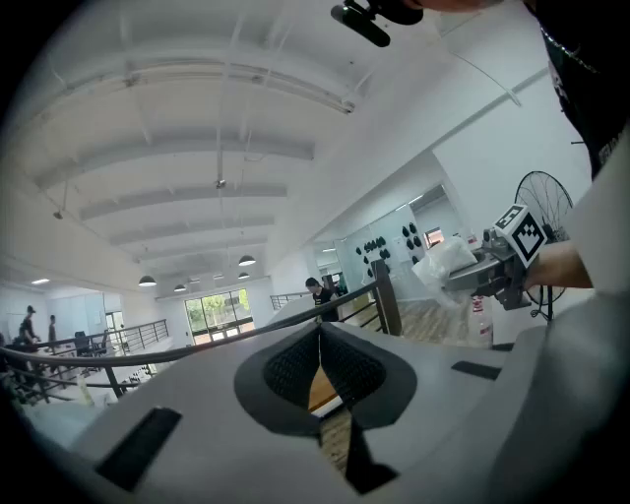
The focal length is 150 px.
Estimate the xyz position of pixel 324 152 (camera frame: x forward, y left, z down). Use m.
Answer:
(2.413, -0.159, -1.814)

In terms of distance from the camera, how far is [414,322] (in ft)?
6.951

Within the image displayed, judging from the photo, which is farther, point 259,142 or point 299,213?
point 299,213

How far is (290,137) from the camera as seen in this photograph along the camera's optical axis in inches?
85.17

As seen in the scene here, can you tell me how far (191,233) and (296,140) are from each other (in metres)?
3.880

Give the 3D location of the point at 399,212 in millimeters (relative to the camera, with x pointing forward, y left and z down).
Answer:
(3214, -1989, -939)

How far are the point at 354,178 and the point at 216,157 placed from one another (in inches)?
93.81

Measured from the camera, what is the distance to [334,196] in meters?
2.412

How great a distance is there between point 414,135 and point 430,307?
9.553 ft

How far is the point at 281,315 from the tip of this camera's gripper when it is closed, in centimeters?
248.5

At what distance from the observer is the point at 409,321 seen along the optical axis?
2.243 metres

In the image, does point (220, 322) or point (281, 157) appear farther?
point (220, 322)

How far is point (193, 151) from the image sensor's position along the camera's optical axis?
5.049 feet

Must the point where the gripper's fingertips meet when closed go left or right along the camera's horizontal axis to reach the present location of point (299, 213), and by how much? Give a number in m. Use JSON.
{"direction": "left", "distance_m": 0.381}

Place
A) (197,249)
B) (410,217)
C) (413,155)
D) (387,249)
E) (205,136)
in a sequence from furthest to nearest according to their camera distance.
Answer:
(197,249), (387,249), (410,217), (205,136), (413,155)

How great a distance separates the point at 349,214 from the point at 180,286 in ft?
22.757

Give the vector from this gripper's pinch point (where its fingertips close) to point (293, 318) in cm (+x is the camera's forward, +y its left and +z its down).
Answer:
(106.5, 19.0, 50.8)

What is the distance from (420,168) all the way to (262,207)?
389.7cm

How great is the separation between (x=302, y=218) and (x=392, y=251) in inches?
93.53

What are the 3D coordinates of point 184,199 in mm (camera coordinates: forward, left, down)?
(2461, 2781, -1110)

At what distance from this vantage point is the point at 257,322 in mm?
6343

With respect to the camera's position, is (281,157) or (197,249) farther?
(197,249)

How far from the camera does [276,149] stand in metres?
2.217

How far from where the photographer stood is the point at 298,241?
364.4 centimetres

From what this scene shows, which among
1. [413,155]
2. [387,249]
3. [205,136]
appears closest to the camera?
[413,155]

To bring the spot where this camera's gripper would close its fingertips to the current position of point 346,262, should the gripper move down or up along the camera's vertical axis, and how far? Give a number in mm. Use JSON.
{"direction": "down", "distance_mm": 298}

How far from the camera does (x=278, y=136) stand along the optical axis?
2.069 meters
